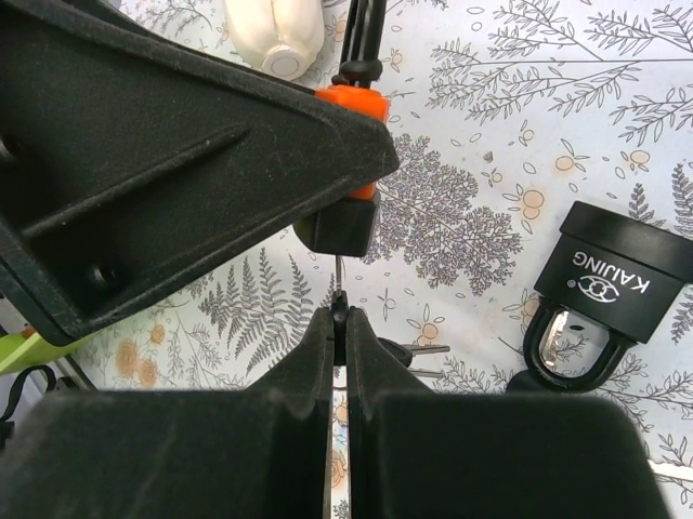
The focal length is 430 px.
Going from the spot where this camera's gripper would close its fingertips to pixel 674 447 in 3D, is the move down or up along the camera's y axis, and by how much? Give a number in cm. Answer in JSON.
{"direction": "down", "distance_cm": 6.3}

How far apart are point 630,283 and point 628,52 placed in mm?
125

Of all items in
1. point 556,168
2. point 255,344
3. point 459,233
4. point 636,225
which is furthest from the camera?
point 255,344

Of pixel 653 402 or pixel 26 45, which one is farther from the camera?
pixel 653 402

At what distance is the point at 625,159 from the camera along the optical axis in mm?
212

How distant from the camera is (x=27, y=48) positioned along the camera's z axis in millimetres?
80

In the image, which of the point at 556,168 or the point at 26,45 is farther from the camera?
the point at 556,168

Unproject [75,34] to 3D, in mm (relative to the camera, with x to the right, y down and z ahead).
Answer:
(-49, -42, 76)

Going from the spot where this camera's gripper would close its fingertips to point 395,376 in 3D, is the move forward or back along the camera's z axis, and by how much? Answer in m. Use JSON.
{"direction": "back", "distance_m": 0.062}

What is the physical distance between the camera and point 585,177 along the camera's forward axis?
0.727 ft

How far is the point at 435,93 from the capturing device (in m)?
0.274

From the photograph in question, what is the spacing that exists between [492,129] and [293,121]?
7.53 inches

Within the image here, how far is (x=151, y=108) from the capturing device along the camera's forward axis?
88 millimetres

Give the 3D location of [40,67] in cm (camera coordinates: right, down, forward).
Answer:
(-5.9, -3.8, 8.1)

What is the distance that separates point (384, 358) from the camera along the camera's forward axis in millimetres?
97

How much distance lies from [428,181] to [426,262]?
52mm

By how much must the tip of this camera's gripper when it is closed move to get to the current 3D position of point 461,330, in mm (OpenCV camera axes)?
(68, 19, 98)

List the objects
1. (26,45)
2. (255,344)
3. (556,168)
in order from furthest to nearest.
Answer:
(255,344) → (556,168) → (26,45)

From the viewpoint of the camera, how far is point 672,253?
0.575 feet

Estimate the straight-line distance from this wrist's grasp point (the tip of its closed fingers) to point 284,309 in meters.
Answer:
0.179

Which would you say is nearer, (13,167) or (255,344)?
(13,167)

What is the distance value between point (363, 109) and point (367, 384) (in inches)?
2.50

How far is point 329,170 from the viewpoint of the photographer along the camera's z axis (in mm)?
100

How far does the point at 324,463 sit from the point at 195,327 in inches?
13.31

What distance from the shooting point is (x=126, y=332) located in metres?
0.433

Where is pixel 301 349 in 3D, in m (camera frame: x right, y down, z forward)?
(-0.011, 0.021, 0.104)

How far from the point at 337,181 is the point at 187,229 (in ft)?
0.120
